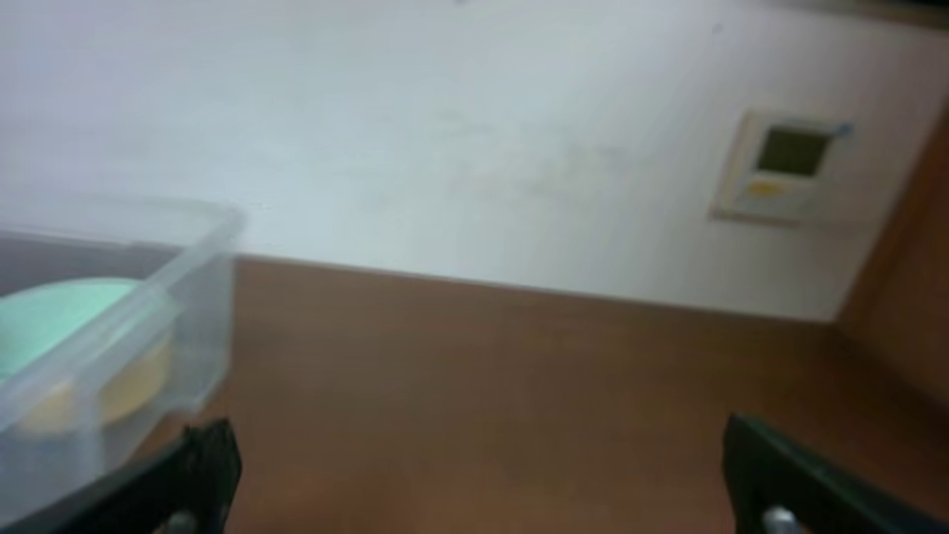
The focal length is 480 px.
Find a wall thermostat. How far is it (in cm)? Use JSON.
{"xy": [786, 150], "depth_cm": 56.5}
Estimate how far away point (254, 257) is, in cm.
61.9
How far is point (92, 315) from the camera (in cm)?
37.6
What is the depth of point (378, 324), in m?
0.513
